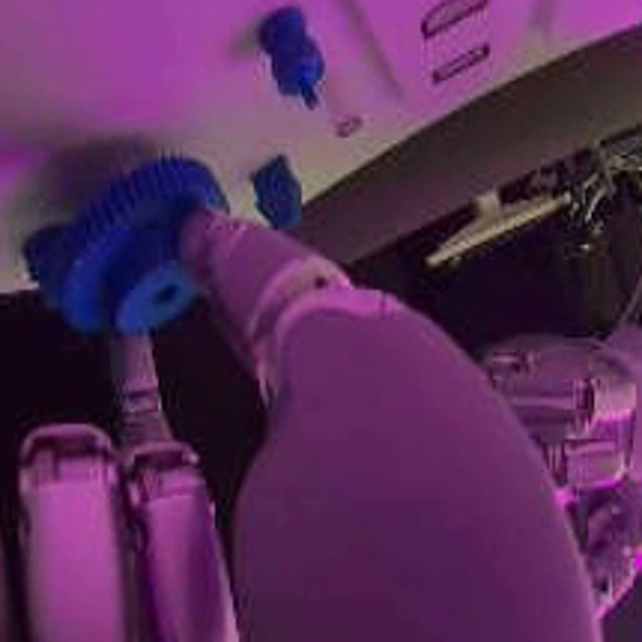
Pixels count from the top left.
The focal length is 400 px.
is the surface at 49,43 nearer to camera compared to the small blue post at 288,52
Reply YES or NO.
YES
